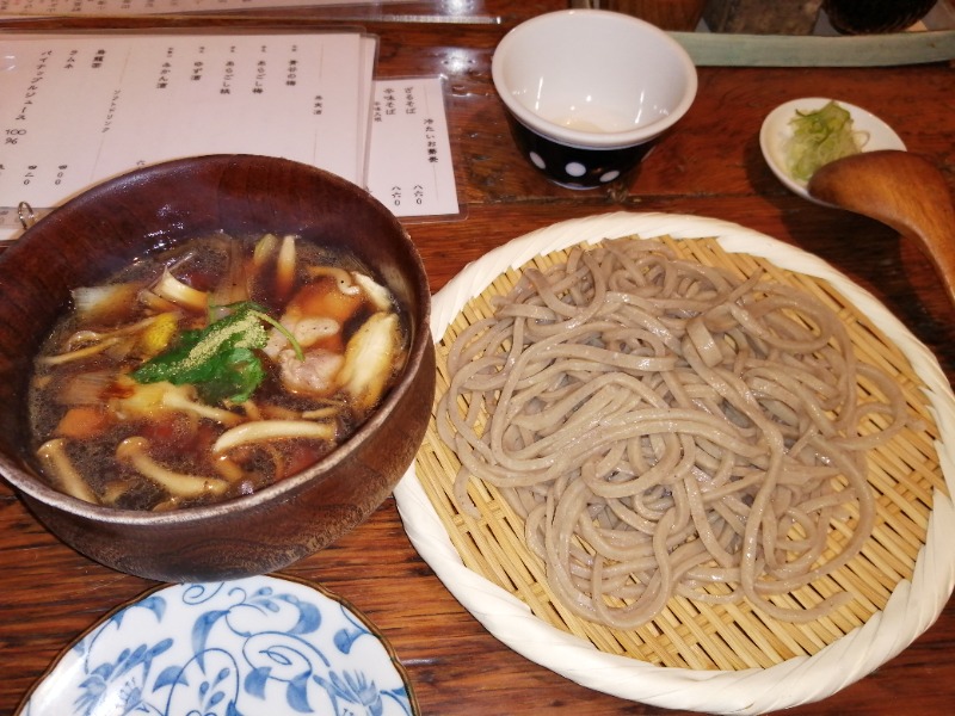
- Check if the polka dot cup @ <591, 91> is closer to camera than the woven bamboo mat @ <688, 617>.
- No
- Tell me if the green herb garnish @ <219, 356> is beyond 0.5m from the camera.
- No
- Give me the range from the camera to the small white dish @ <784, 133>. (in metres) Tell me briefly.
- Approximately 0.489m.
